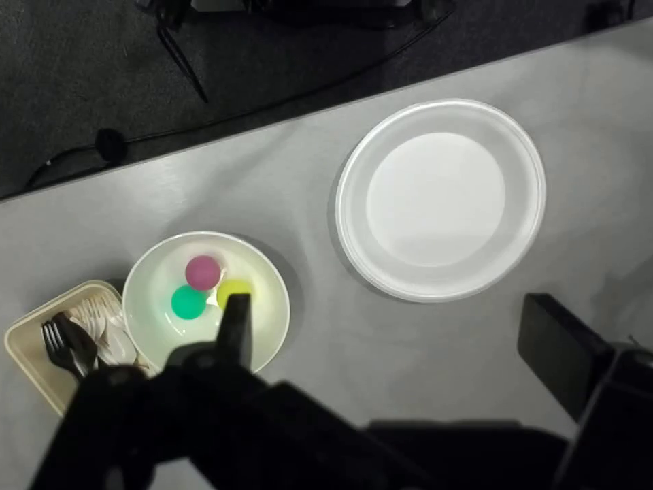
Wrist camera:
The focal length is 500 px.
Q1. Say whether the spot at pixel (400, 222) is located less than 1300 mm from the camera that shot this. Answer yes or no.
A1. yes

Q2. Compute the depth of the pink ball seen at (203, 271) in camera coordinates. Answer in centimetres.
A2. Roughly 53.6 cm from the viewpoint.

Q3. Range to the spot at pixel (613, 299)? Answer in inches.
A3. The depth is 24.3 in.

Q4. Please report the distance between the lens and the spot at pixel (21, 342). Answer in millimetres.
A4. Somewhere near 562 mm.

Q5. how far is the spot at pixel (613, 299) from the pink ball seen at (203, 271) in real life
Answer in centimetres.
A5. It's about 48.0 cm.

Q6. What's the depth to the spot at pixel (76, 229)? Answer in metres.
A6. It's about 0.556 m away.

